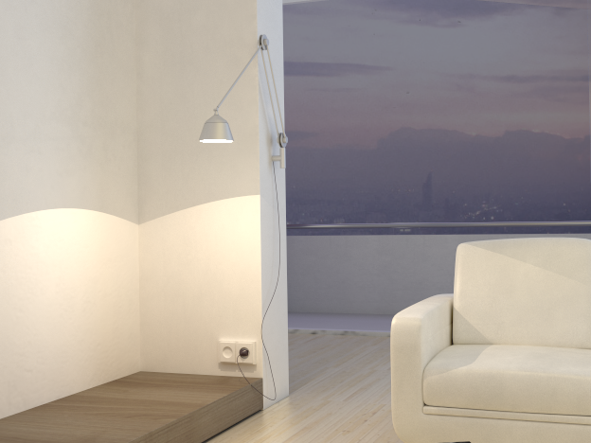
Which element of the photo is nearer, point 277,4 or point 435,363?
point 435,363

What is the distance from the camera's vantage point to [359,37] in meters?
11.3

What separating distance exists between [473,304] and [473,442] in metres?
0.75

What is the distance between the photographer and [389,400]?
14.5 ft

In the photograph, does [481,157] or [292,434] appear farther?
[481,157]

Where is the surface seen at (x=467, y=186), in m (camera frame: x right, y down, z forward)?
(2.44, -0.49, 11.87)

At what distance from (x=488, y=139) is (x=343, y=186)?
2.35 m

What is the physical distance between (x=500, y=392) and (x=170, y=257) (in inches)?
75.8

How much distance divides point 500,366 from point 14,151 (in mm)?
2201

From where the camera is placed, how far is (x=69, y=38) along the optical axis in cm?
396

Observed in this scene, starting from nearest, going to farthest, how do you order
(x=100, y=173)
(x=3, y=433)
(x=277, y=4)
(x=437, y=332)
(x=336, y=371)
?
1. (x=3, y=433)
2. (x=437, y=332)
3. (x=100, y=173)
4. (x=277, y=4)
5. (x=336, y=371)

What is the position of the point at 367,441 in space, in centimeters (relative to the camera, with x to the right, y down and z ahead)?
(31, 95, 364)

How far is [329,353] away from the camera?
19.5 ft

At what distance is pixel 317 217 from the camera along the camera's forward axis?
1114 centimetres

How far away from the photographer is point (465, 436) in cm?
332

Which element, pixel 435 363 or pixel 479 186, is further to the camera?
pixel 479 186

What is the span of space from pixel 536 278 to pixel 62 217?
2.19 m

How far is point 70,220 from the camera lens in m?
3.95

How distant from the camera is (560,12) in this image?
1238cm

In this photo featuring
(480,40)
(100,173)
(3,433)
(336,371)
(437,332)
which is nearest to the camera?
(3,433)

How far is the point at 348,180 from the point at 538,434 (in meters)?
8.17

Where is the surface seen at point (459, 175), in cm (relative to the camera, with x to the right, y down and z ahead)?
(233, -65, 1183)

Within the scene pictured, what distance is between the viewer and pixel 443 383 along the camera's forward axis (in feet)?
11.0
